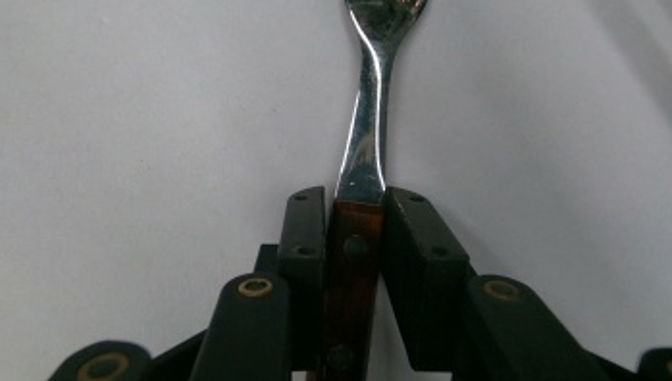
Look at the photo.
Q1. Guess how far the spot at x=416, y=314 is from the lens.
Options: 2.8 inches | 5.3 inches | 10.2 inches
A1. 2.8 inches

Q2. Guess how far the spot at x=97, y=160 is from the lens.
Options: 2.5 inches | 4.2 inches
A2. 4.2 inches

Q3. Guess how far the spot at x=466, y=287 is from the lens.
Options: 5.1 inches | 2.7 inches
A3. 2.7 inches

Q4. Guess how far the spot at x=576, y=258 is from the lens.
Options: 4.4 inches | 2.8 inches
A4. 4.4 inches

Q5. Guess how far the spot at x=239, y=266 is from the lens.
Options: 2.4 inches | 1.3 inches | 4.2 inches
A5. 4.2 inches

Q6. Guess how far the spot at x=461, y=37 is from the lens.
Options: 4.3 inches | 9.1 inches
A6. 4.3 inches

